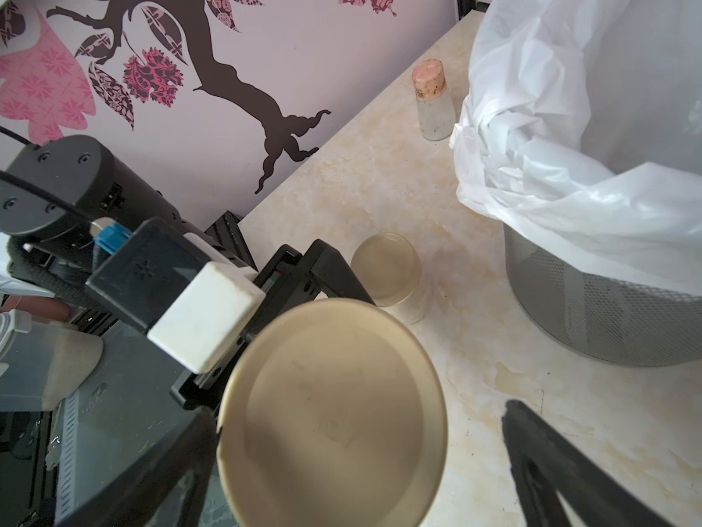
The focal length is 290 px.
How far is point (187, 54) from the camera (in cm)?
50.7
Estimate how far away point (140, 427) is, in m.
0.529
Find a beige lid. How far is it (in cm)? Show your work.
Location: (333, 414)
Edges: (219, 412), (445, 412)
Size in the image = 445 - 219 = 226 px
Actual size ≈ 8.0 cm
Depth = focal length × actual size / size in the image = 290 × 8.0 / 226 = 10.3 cm
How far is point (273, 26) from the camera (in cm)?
54.4
